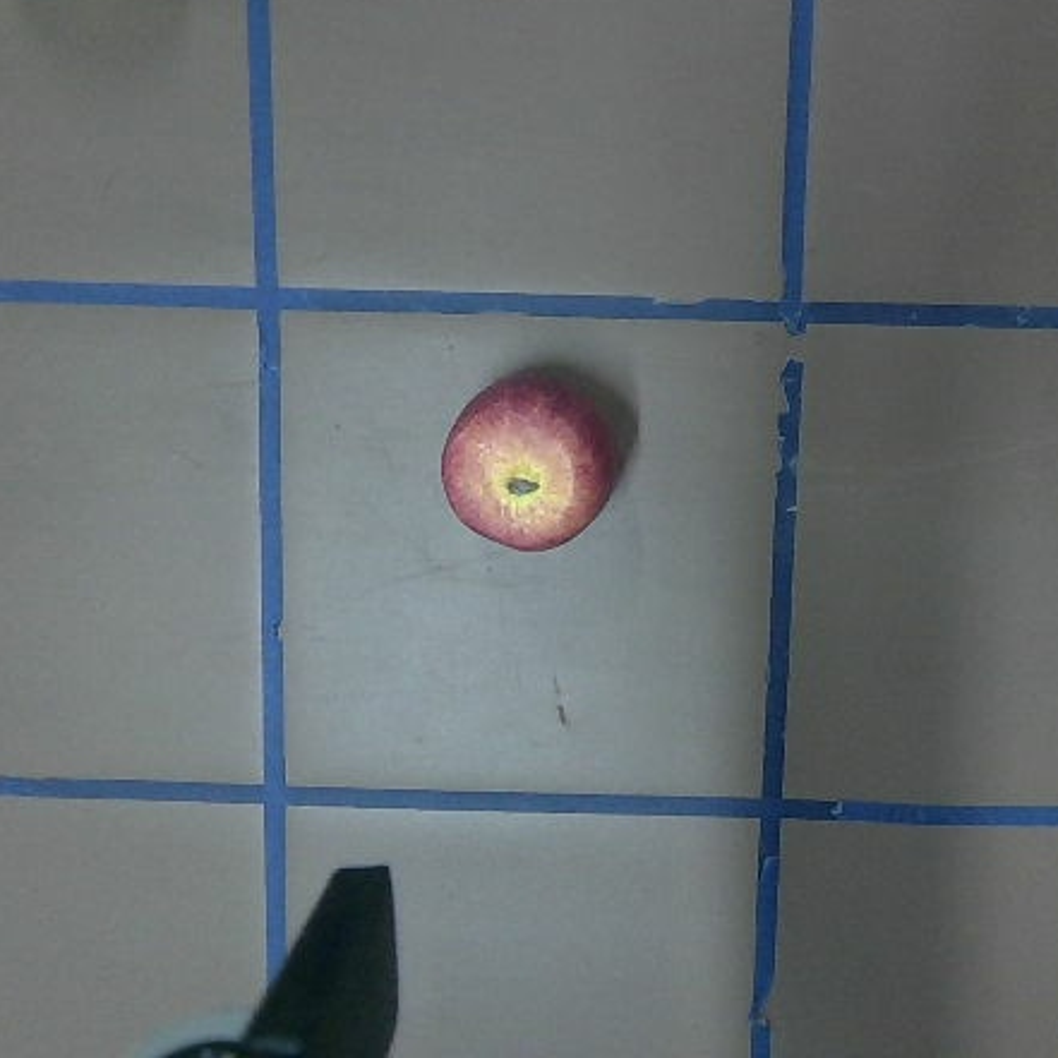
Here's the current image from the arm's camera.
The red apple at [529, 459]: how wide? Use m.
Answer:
around 0.070 m
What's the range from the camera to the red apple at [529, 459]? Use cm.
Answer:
around 45.2 cm
